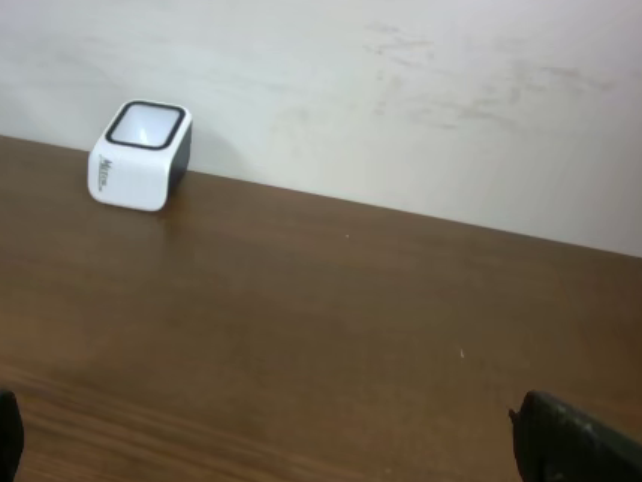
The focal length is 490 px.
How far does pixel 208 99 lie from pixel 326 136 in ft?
0.51

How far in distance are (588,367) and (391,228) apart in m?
0.24

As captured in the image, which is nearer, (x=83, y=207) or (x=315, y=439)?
(x=315, y=439)

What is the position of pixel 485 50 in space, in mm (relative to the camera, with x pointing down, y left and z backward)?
(-207, -176, -549)

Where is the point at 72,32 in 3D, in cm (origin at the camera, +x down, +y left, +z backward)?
(-26.2, 31.0, -57.1)

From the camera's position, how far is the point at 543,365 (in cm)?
41.1

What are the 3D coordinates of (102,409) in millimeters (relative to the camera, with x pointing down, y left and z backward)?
(104, 135, -285)

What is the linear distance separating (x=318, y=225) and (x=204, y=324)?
0.720 feet

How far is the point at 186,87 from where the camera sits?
0.59 metres

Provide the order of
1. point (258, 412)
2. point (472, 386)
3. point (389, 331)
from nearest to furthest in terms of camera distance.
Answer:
1. point (258, 412)
2. point (472, 386)
3. point (389, 331)

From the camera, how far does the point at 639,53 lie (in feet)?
1.77

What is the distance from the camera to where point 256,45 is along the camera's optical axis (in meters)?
0.56

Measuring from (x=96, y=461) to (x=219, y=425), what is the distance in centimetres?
7.3

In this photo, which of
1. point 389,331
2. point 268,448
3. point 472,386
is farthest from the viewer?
point 389,331

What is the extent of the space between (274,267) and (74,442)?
24.2 centimetres

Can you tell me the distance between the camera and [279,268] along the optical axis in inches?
18.37

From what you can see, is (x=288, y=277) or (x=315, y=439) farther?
(x=288, y=277)

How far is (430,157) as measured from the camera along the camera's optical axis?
0.61 metres

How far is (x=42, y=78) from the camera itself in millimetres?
600

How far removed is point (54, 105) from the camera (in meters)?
0.61

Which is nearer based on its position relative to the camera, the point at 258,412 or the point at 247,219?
the point at 258,412

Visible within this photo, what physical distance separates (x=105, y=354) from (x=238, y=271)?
0.15 metres

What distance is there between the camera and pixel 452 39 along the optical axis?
54.6 cm
